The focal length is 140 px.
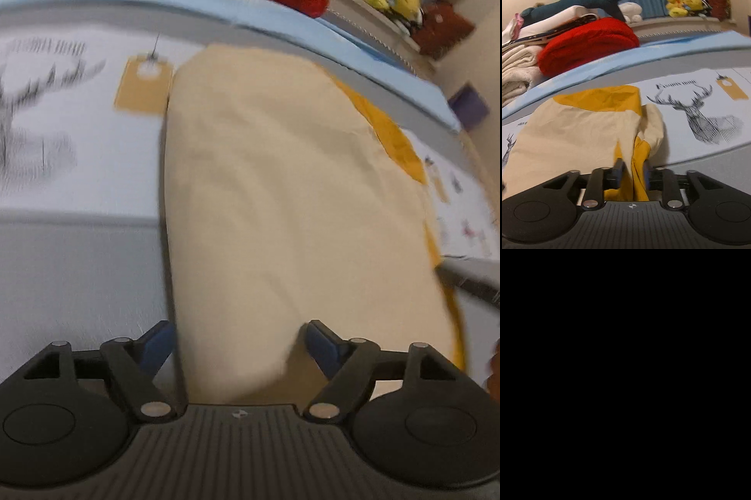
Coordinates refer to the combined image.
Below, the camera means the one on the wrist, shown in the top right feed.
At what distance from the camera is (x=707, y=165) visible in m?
0.20

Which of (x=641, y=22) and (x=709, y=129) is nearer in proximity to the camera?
(x=709, y=129)

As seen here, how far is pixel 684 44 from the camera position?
62.8 centimetres

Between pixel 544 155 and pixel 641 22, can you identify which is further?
pixel 641 22

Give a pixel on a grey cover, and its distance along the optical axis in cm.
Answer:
[739, 172], 17.3 cm

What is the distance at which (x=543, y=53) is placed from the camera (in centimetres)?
64.3

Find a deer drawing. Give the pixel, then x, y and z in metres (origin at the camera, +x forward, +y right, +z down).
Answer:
(697, 114), at (0.291, 0.158, -0.022)

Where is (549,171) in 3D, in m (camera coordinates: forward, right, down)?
(0.172, -0.109, 0.064)

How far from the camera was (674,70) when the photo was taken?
1.540 ft

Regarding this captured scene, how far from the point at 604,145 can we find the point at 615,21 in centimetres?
78.4

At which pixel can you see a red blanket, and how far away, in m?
(588,42), 0.623 m

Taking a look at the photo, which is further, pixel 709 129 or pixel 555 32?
pixel 555 32

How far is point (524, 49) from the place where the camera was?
0.66m

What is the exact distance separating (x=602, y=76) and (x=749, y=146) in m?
0.59

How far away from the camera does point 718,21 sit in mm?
822

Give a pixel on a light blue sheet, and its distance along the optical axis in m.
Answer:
(634, 57), 0.616 m

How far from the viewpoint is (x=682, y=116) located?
0.989 feet

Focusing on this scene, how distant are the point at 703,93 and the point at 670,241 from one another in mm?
379

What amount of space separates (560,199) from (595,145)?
126mm

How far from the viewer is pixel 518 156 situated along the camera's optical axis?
0.678ft

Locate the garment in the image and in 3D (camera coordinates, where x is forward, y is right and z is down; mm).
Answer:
(581, 130), at (221, -73, 9)

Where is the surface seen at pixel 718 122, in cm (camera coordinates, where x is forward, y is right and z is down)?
(25.9, 19.5, -0.6)
